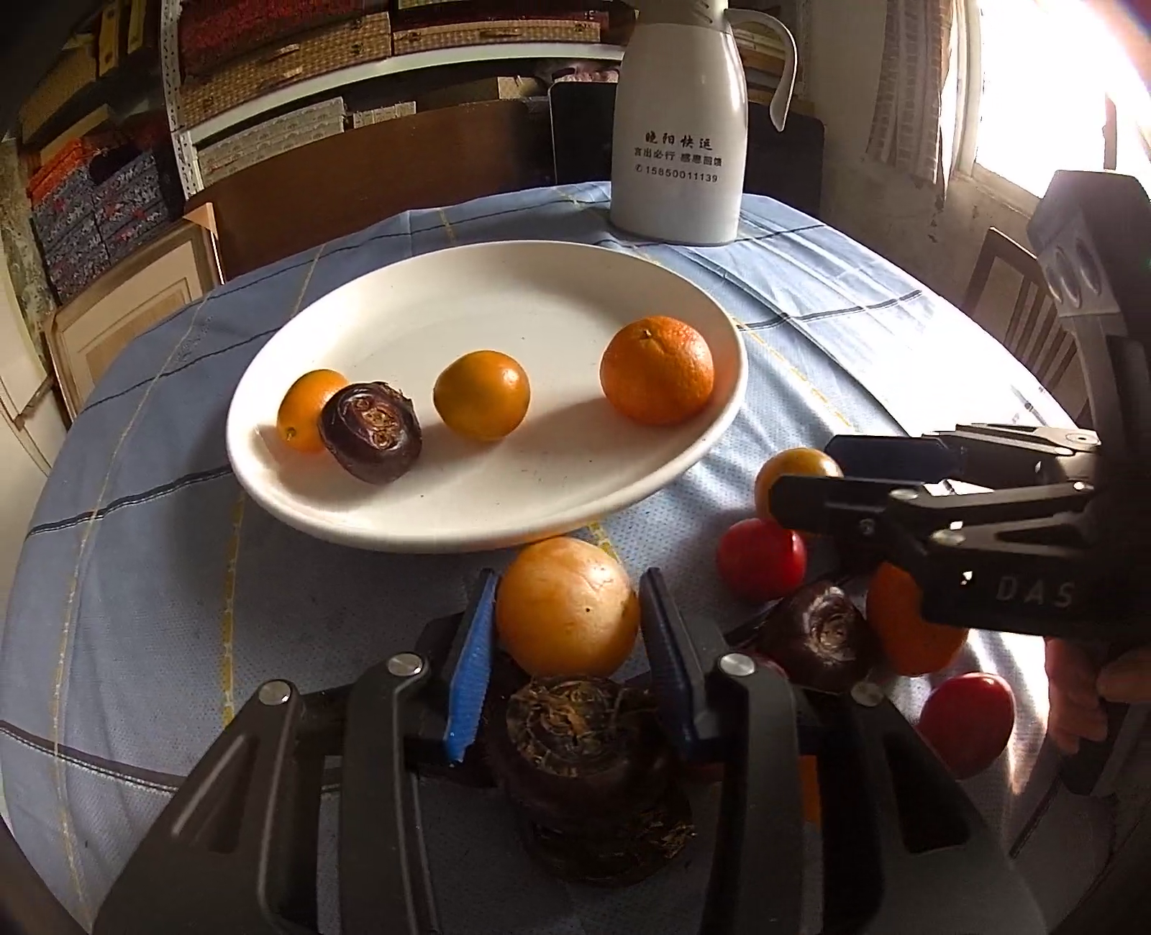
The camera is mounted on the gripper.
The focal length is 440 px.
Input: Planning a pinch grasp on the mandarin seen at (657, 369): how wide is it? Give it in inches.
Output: Maybe 1.9 in.
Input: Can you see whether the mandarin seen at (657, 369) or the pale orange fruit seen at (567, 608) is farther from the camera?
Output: The mandarin, it's more distant.
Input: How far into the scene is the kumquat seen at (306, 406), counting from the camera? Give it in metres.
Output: The kumquat seen at (306, 406) sits about 0.162 m away.
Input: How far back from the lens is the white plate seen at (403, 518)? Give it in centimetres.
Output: It's 15.2 cm away.
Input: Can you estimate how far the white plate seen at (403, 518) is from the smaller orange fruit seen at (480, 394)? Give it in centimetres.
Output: About 5.4 cm apart.
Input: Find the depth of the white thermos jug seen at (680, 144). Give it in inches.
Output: Maybe 12.1 in.
